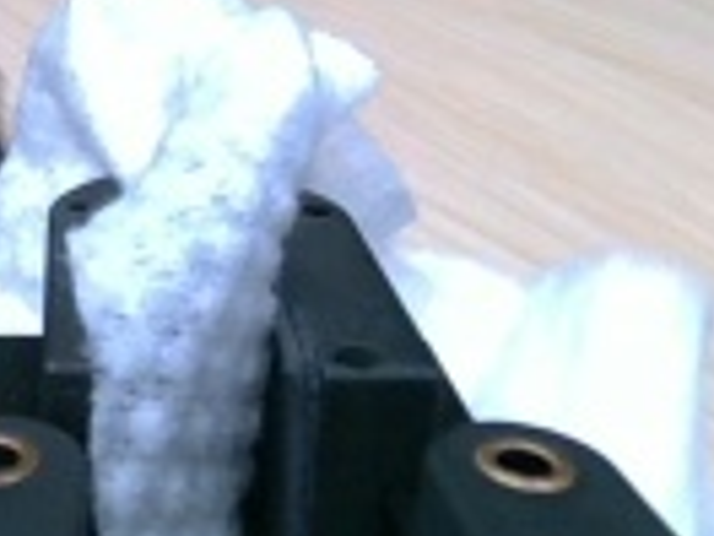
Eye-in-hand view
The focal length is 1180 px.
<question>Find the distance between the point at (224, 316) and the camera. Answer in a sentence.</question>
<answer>The point at (224, 316) is at a depth of 8.1 centimeters.</answer>
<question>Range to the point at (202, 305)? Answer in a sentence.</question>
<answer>From the look of it, the point at (202, 305) is 8.0 centimeters from the camera.</answer>
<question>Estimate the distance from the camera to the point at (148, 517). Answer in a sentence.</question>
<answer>The distance between the lens and the point at (148, 517) is 7.9 centimeters.</answer>
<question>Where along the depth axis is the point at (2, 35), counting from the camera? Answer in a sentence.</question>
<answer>From the look of it, the point at (2, 35) is 44.3 centimeters from the camera.</answer>
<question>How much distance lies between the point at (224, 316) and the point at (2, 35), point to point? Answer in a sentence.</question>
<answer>The point at (224, 316) and the point at (2, 35) are 39.7 centimeters apart.</answer>
